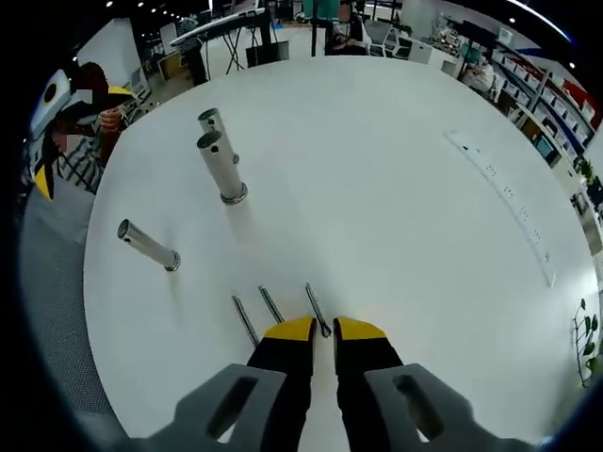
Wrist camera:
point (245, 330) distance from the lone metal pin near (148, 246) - 9.1 cm.
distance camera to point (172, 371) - 9.7 cm.
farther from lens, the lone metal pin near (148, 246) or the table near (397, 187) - The table.
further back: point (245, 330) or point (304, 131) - Point (304, 131).
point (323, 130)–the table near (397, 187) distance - 11.1 cm.
